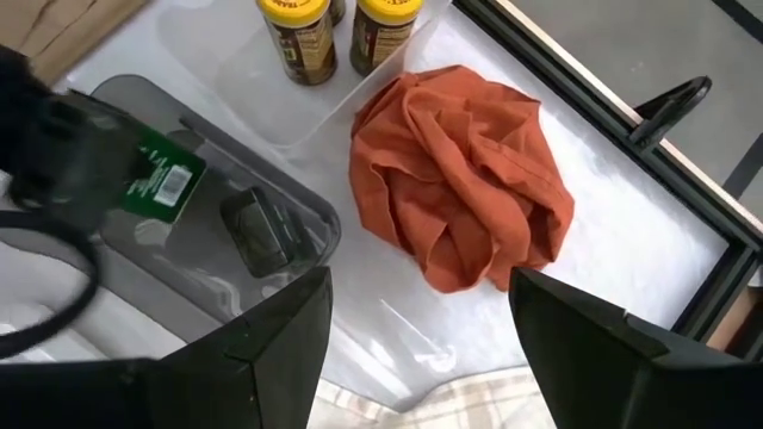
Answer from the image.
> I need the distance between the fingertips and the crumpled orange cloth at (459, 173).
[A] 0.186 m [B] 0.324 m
[A] 0.186 m
